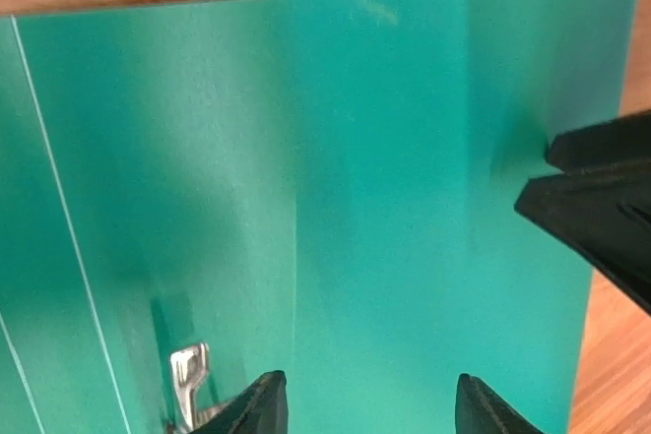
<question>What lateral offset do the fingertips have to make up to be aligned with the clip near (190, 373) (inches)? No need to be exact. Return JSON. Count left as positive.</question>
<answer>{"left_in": 2}</answer>
